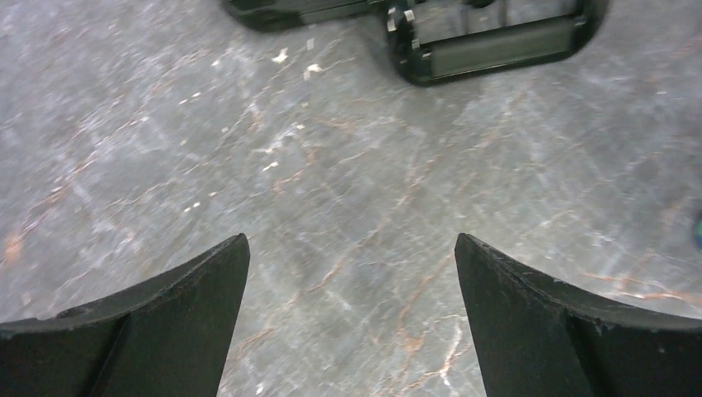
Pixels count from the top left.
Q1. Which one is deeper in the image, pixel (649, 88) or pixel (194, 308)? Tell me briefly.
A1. Of the pair pixel (194, 308) and pixel (649, 88), the one farther out is pixel (649, 88).

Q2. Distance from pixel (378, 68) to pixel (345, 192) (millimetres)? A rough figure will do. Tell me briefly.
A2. The 3D distance between pixel (345, 192) and pixel (378, 68) comes to 89 mm.

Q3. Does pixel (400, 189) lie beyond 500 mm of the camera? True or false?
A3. False.

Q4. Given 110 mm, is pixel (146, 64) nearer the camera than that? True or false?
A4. False.

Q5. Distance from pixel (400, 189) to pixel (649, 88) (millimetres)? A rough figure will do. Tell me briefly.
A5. A straight line from pixel (649, 88) to pixel (400, 189) would be 182 mm long.

